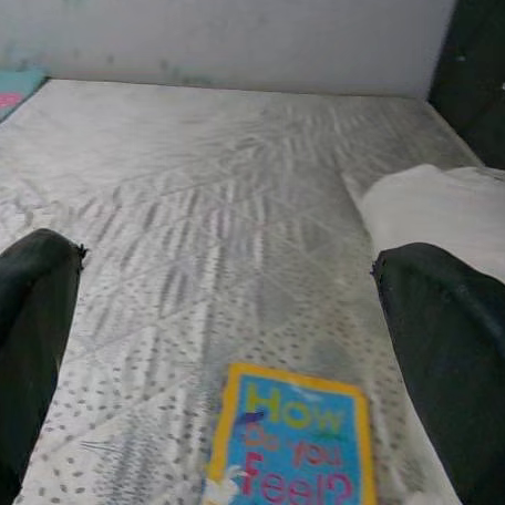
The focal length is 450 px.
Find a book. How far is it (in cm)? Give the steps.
Location: (294, 439)
Edges: (215, 434), (370, 434)
Size in pixels = 370 − 215 = 155 px
True size ≈ 16.5 cm
Depth = focal length × true size ÷ size in pixels = 450 × 16.5 ÷ 155 = 47.9 cm
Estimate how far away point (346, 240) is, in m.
0.780
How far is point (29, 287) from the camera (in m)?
0.072
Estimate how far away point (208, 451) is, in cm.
46.7
